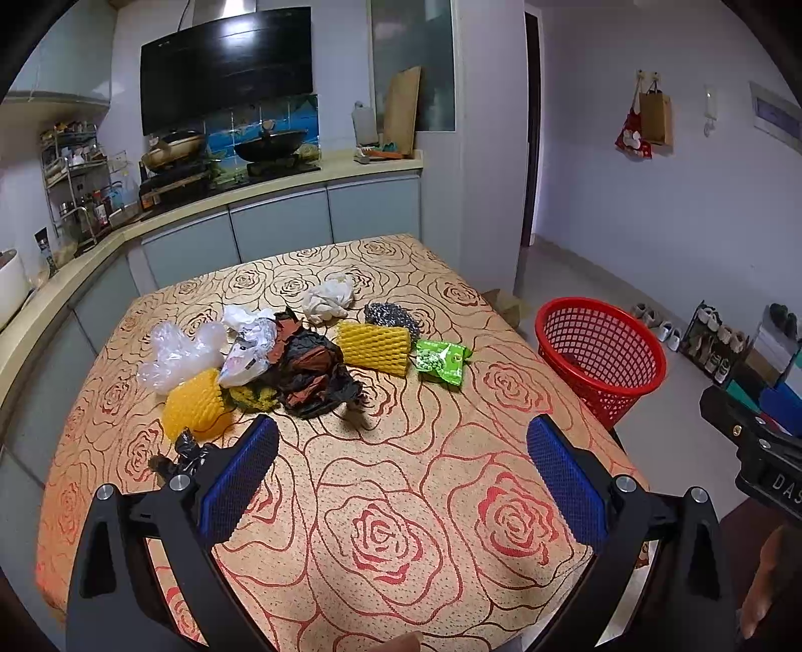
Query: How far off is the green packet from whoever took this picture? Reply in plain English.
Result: 0.306 m, roughly.
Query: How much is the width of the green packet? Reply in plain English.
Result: Maybe 0.049 m.
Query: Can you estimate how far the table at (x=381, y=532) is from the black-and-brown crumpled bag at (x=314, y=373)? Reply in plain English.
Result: It's about 0.146 m.
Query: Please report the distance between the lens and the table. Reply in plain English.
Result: Estimated at 0.186 m.
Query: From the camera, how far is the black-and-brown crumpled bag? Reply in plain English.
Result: That's 0.266 m.
